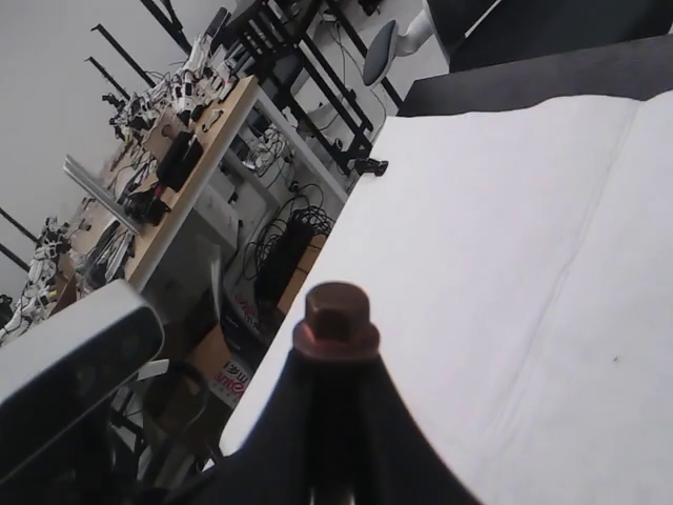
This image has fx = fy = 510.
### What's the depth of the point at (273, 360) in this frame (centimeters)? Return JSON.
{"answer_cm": 68.6}

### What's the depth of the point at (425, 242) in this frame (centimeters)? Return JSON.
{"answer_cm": 60.0}

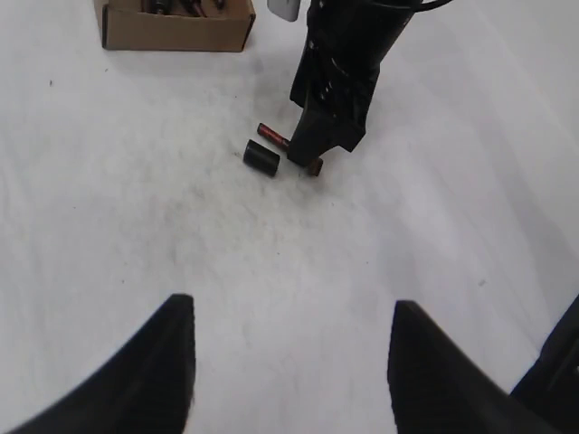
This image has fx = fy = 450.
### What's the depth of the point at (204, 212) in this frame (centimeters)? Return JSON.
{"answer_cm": 32.9}

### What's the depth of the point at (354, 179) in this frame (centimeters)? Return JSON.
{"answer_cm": 40.5}

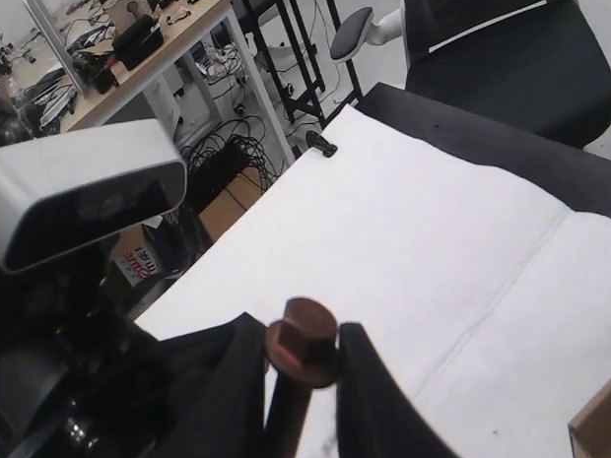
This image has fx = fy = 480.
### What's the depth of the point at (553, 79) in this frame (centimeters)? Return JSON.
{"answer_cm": 96.9}

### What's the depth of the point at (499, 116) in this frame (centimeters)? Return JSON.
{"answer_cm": 96.7}

